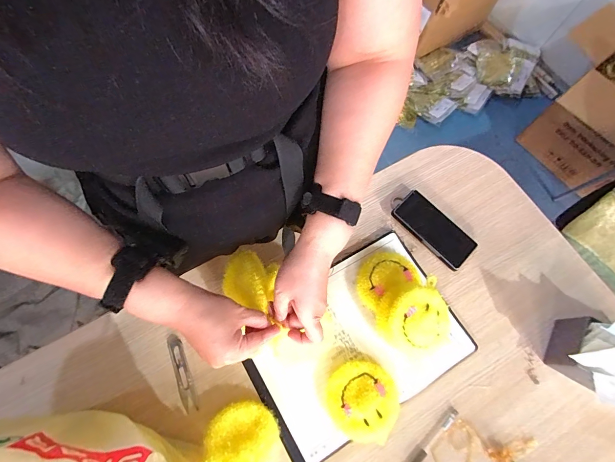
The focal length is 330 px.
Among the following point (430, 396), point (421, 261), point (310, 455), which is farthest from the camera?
point (421, 261)

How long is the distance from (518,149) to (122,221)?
5.997 ft

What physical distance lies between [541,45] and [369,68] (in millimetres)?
1897

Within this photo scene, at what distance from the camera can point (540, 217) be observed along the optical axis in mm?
687

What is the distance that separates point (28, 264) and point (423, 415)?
59.3cm

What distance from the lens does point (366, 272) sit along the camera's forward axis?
23.34 inches

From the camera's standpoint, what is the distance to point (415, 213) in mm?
651

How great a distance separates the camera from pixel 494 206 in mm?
678

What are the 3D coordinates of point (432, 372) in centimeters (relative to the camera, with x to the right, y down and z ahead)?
(21.8, 24.8, 57.6)

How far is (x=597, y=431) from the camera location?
1.840 ft

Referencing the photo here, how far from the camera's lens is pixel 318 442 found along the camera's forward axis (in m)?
0.52

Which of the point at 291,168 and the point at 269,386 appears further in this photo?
the point at 269,386

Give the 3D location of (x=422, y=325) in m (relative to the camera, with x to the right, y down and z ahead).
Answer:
(0.180, 0.149, 0.517)

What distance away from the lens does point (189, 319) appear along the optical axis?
340mm

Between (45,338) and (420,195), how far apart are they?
1169 mm

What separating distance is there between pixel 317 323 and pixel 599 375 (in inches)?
18.72

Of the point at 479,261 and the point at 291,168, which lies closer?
the point at 291,168

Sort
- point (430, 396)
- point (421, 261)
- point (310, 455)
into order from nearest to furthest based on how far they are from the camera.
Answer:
point (310, 455) < point (430, 396) < point (421, 261)

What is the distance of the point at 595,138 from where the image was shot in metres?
1.31

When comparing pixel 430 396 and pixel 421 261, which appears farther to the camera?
pixel 421 261

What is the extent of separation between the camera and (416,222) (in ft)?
2.12

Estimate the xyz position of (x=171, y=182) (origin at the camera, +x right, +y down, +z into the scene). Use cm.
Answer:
(-13.6, -4.8, 32.0)

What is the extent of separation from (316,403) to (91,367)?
0.38 meters
